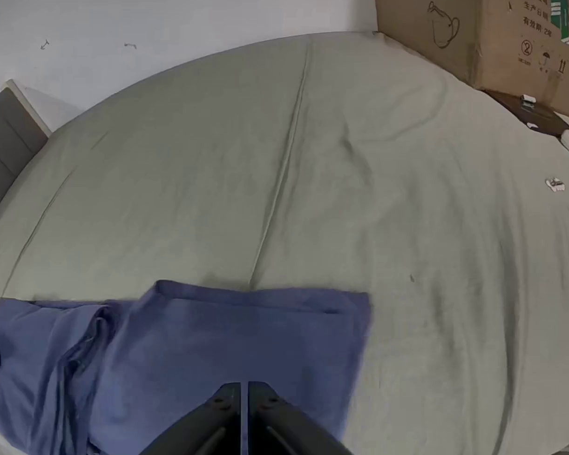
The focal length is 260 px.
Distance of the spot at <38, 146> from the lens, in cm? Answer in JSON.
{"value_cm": 82.4}
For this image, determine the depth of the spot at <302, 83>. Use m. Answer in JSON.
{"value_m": 0.484}
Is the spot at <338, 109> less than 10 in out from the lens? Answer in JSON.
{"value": false}
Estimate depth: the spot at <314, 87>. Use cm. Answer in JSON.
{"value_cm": 46.6}
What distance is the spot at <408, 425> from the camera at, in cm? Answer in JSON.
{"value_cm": 13.3}
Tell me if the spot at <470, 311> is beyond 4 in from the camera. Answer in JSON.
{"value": true}
